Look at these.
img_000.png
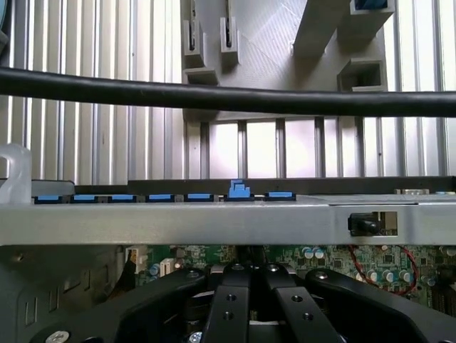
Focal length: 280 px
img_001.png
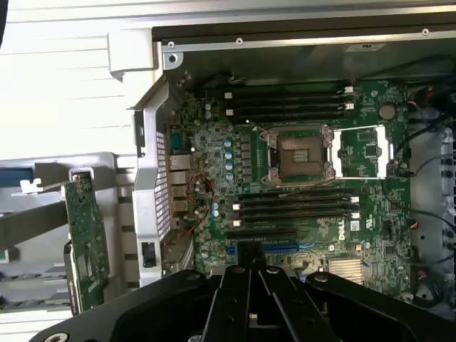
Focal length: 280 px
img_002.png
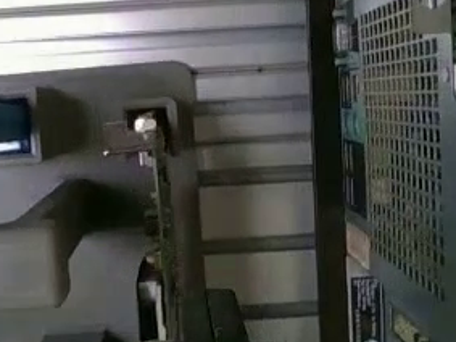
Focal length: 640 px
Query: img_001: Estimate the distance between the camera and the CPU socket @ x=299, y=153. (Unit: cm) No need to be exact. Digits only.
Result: 35
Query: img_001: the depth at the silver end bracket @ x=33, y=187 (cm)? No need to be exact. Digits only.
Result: 33
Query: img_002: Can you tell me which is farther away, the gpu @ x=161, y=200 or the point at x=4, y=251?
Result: gpu @ x=161, y=200
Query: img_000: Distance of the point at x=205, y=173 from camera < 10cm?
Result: No.
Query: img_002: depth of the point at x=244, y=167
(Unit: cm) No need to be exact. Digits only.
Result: 37
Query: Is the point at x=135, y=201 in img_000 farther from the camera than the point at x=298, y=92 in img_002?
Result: No.
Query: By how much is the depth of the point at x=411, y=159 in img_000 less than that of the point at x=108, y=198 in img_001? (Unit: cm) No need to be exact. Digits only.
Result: 10
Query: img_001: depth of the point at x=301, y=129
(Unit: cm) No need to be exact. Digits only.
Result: 35
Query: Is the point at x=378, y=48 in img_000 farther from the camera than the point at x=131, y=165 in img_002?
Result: No.
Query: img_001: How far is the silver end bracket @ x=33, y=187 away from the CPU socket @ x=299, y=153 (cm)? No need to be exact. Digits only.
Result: 32
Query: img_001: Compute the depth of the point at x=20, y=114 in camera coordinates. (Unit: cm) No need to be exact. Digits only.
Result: 38
